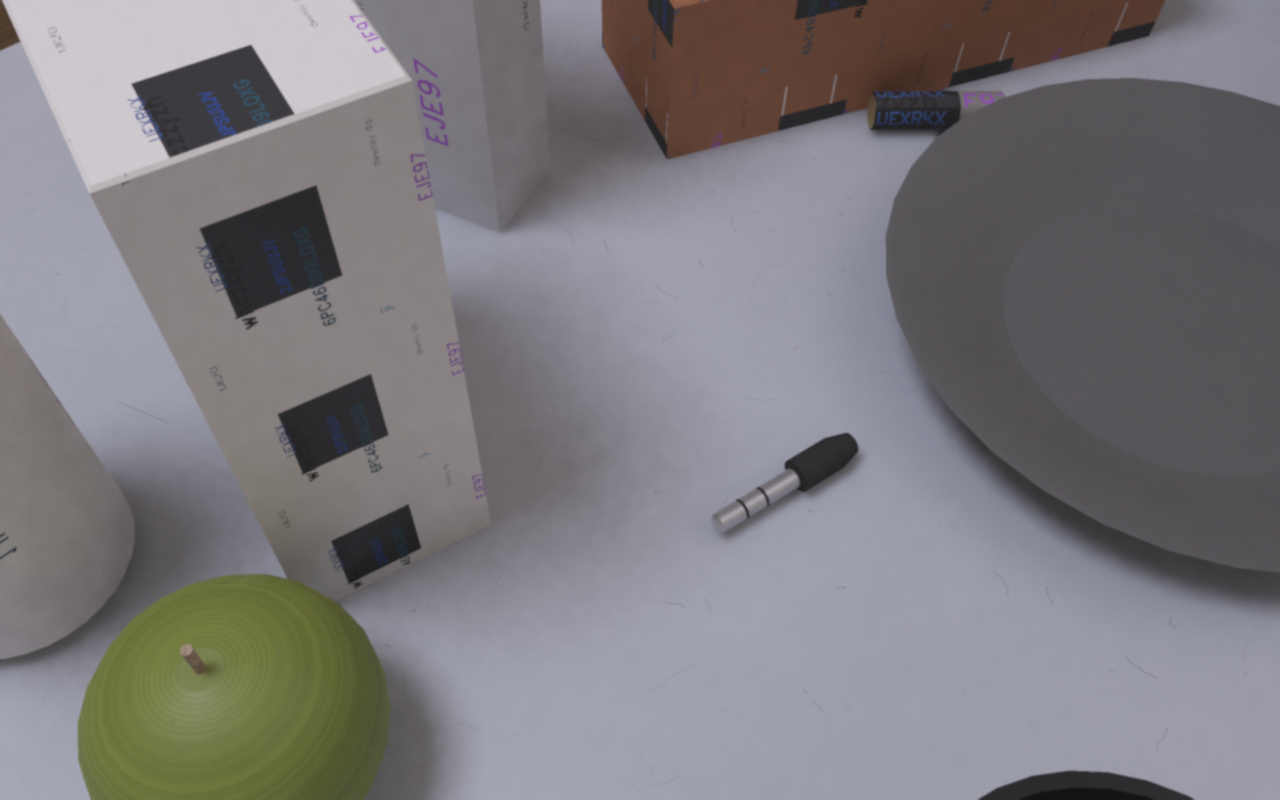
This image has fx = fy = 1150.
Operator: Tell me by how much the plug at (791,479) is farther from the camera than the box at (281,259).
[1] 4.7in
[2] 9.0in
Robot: [1] 4.7in
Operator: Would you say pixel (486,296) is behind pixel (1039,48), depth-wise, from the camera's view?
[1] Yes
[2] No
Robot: [2] No
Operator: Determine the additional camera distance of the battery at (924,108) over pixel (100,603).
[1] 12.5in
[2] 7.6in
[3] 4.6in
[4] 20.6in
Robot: [3] 4.6in
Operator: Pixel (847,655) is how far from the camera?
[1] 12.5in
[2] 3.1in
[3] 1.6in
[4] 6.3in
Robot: [1] 12.5in
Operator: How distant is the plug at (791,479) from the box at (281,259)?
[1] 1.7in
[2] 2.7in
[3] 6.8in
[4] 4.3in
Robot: [3] 6.8in
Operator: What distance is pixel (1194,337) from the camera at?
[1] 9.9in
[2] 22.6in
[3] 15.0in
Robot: [3] 15.0in
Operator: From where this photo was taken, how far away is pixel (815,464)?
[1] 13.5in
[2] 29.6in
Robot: [1] 13.5in
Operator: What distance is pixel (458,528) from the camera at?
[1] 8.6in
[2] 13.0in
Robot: [2] 13.0in
